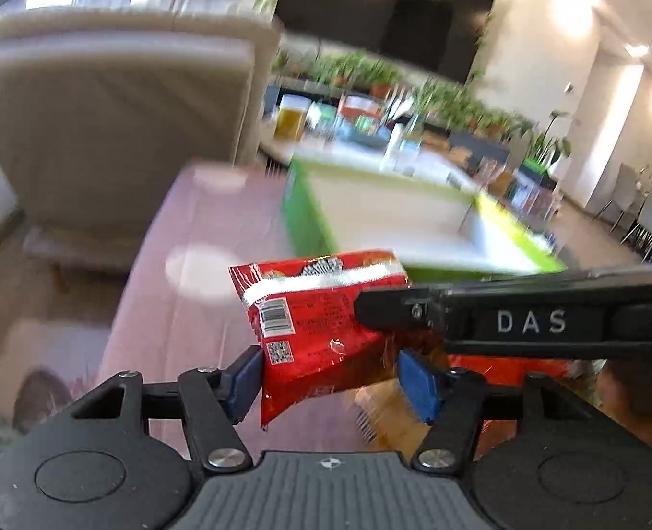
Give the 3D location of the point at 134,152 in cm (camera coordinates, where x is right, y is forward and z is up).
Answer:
(-32.2, 52.4, 19.0)

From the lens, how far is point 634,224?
3213 millimetres

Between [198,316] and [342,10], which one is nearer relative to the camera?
[198,316]

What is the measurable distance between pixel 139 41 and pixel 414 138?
112.6 cm

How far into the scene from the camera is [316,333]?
0.140m

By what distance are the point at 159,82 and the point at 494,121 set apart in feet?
9.328

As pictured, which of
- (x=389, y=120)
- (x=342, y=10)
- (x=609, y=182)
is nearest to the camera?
(x=389, y=120)

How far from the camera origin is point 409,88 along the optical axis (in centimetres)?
243.4

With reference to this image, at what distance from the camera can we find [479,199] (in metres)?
0.470

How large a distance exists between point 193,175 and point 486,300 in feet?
1.389

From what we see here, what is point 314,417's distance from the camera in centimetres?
20.9

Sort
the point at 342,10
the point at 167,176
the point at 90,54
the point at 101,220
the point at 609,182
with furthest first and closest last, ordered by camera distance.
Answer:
the point at 609,182 > the point at 342,10 > the point at 101,220 > the point at 167,176 > the point at 90,54

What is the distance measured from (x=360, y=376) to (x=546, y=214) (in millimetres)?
3135

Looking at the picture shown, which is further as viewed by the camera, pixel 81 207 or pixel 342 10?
pixel 342 10

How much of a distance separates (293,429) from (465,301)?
14.4 centimetres

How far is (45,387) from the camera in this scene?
23.66 inches

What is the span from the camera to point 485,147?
259.3 centimetres

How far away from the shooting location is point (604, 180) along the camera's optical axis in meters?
3.270

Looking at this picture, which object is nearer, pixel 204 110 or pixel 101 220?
pixel 204 110

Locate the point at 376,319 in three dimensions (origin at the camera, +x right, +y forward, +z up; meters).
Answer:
(0.019, 0.136, -0.021)

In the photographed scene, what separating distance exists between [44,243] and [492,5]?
10.352 feet

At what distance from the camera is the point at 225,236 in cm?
34.7

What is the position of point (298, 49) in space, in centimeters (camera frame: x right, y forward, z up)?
(-19.5, 216.4, 148.3)
